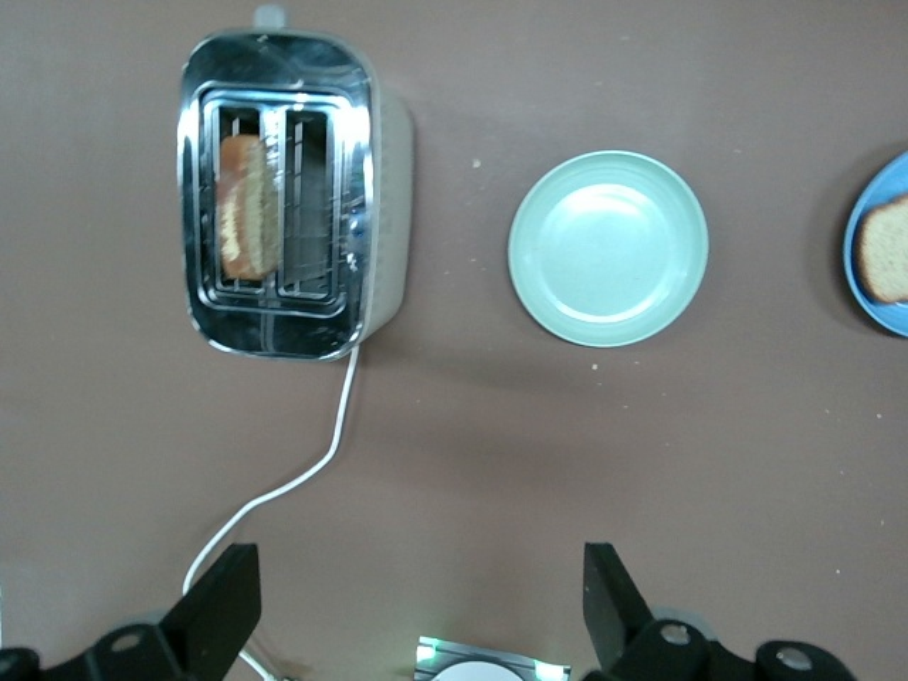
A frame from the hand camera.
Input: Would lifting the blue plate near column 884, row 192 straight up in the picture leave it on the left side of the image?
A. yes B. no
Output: B
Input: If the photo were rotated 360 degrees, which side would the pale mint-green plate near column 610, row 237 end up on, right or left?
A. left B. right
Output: B
